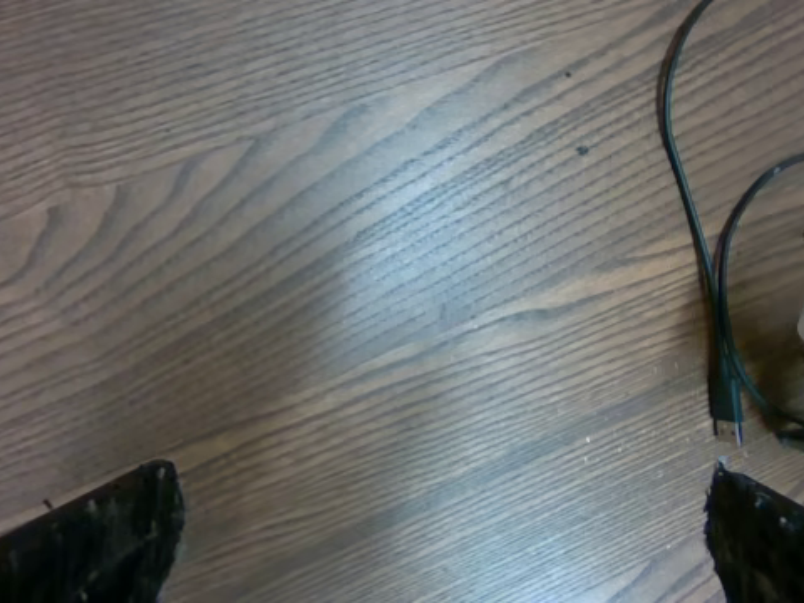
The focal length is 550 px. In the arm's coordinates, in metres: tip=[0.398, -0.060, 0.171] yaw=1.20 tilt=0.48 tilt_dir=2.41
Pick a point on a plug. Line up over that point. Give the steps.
Plug: pixel (729, 424)
Going straight down, the gripper lands at: (386, 368)
Offset right in the image: about 0.194 m
Offset up in the image: about -0.035 m
Image right, in the arm's axes = (cos(yaw), sin(yaw)) = (cos(1.20), sin(1.20)) = (0.362, 0.932)
Image up, in the arm's axes = (-sin(yaw), cos(yaw)) = (-0.932, 0.362)
Move = offset right * image right + offset up * image up = 0.194 * (0.362, 0.932) + (-0.035) * (-0.932, 0.362) = (0.103, 0.168) m
Goal = tip + move = (0.398, -0.060) + (0.103, 0.168) = (0.501, 0.108) m
Distance to move = sqrt(0.103^2 + 0.168^2) = 0.197 m
Lined up already (within 0.02 m)? 0.197 >= 0.02, so no
